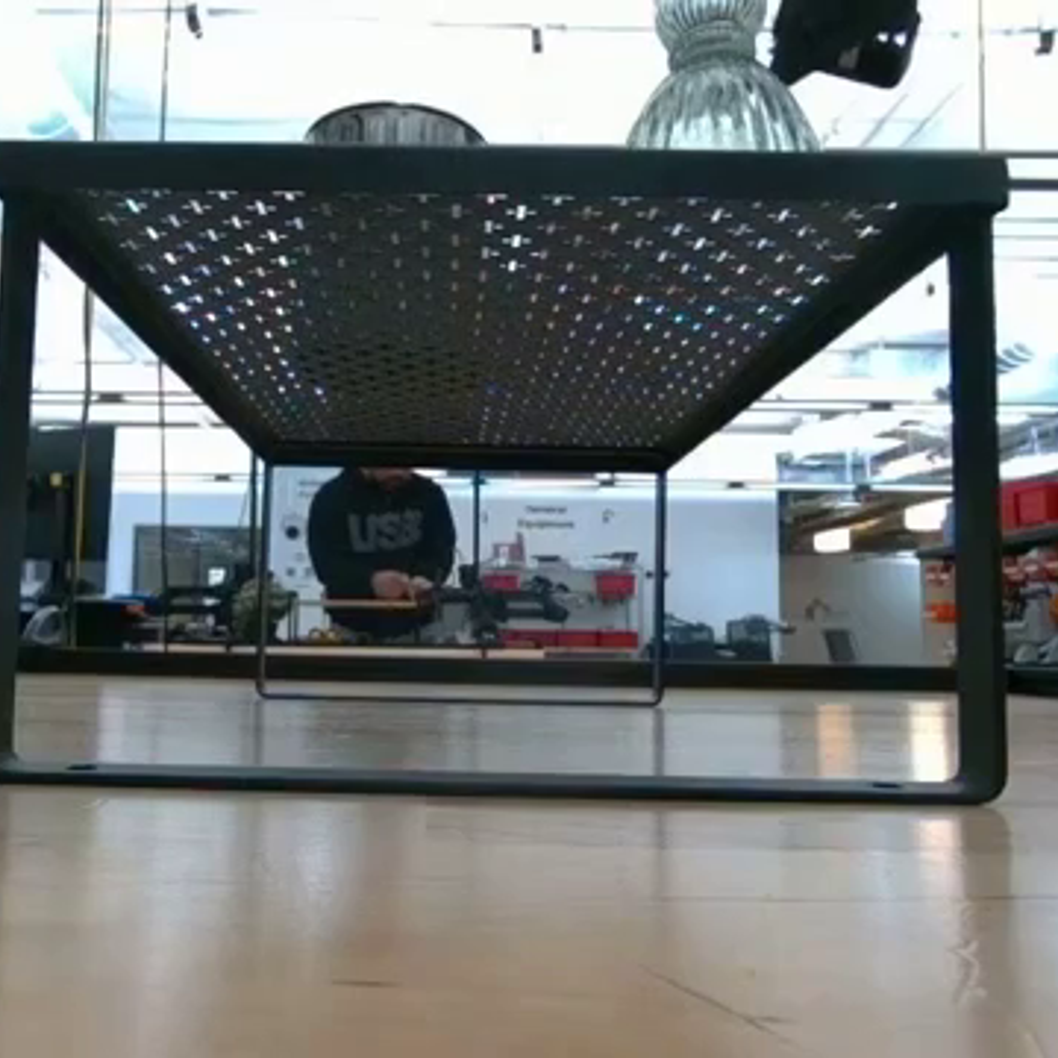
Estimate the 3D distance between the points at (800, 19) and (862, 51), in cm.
12.8
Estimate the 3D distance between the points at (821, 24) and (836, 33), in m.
0.008
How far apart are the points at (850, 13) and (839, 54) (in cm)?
8.3
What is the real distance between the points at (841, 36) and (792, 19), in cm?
3.9
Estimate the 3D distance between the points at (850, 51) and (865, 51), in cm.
1.1
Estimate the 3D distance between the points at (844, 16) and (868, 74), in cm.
8.5
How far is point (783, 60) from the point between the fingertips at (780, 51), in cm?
1.0
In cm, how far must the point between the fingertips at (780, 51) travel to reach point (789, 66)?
1.0
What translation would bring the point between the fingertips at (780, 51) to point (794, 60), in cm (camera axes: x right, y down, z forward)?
0.9, 0.0, 0.7
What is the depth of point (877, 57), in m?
0.479
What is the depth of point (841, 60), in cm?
48.2
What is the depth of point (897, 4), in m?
0.413
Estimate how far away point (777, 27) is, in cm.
38.3
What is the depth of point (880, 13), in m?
0.409
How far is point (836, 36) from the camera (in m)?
0.401
